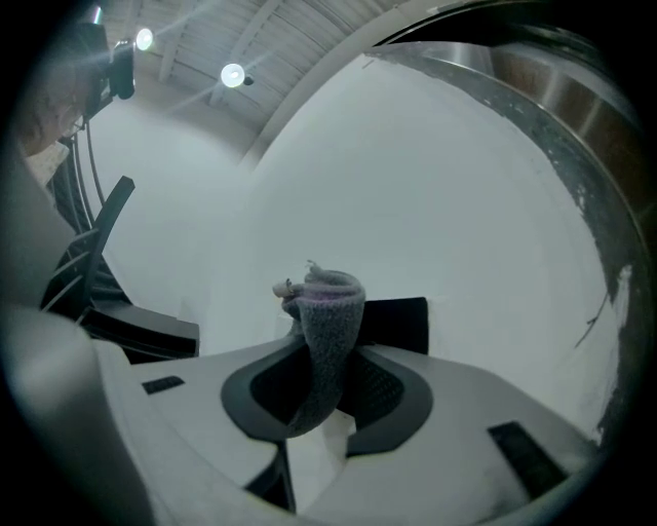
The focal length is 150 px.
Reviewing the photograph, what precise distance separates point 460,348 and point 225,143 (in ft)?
14.149

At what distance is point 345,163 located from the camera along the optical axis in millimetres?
229

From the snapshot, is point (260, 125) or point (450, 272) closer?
point (450, 272)

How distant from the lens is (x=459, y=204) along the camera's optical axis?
9.3 centimetres

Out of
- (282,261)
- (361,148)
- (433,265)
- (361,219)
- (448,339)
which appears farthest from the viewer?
(282,261)

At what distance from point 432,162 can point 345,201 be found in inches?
4.39

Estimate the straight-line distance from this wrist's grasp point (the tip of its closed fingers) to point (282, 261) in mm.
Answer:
185

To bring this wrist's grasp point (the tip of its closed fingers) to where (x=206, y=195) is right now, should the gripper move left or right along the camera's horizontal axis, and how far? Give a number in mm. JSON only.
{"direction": "left", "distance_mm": 2197}

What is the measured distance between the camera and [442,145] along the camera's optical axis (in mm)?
113

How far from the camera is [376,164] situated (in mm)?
175

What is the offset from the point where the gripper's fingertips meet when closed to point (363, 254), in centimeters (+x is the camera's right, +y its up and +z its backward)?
(4.1, 5.5, -4.1)

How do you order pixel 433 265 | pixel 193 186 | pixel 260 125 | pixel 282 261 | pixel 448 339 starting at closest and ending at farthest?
pixel 448 339 → pixel 433 265 → pixel 282 261 → pixel 193 186 → pixel 260 125

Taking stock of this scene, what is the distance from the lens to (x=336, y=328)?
79mm

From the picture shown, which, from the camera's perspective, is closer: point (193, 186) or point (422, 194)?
point (422, 194)

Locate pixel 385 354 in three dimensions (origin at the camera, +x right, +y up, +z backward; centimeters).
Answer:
(3.0, -5.2, -7.0)

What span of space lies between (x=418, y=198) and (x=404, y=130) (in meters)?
0.119

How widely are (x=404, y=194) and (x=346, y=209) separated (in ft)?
0.248

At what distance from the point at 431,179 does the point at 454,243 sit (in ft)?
0.217

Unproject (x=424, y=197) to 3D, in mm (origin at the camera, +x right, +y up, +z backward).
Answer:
(83, 51, -117)

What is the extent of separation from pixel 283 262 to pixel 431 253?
0.226 m

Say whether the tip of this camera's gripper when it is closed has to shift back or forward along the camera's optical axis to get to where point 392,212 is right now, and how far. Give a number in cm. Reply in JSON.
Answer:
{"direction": "forward", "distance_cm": 3.1}

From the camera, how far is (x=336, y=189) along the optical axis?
0.727 feet

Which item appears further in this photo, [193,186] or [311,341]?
[193,186]

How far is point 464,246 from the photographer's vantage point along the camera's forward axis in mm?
85

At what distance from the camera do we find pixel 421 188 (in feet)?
0.398

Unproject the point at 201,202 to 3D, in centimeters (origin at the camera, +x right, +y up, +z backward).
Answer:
(-221.8, 93.3, -214.8)

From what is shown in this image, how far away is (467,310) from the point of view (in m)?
0.072
